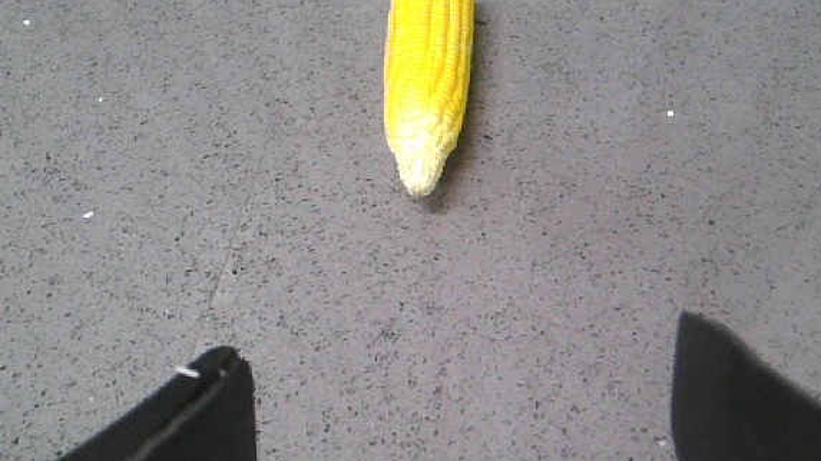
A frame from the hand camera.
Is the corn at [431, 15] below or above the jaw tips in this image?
Above.

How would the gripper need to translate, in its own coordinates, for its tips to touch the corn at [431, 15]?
Left by 1.8 cm, up by 2.9 cm, forward by 30.8 cm.

